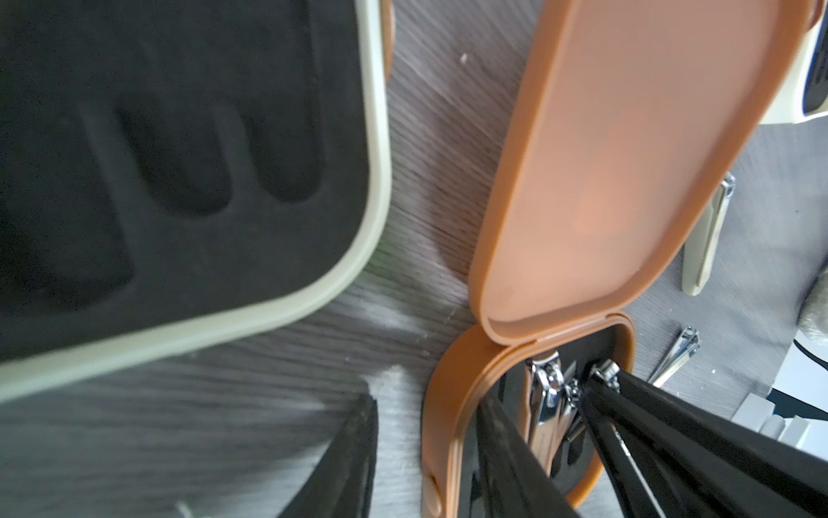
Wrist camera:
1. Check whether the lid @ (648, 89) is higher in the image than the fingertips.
yes
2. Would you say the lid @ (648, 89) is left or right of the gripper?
right
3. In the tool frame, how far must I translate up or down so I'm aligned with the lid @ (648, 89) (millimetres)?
89 mm up
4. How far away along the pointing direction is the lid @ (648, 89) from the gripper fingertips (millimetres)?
~21 mm
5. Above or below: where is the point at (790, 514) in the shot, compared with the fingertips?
below
